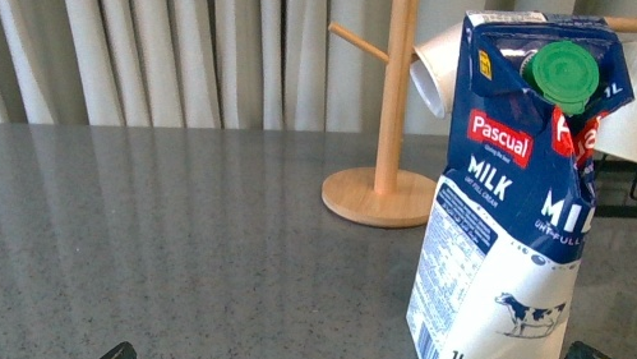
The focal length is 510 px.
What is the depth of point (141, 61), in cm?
69.1
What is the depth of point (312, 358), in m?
0.32
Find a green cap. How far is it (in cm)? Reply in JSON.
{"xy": [562, 69], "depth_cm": 22.0}
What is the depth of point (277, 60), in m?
0.68
